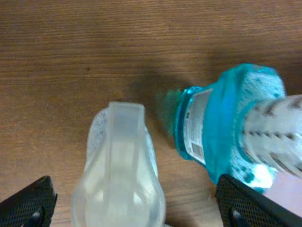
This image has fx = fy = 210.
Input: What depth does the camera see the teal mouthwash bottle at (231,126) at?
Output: I'd say 11.0 centimeters.
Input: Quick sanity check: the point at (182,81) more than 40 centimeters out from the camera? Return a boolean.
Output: false
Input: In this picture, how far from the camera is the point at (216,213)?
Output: 24.8 centimeters.
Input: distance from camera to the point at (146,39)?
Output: The depth is 24.3 centimeters.
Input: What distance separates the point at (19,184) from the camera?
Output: It's roughly 22.5 centimeters from the lens.
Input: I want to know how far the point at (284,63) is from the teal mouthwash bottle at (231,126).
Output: Best guess: 20.4 centimeters.
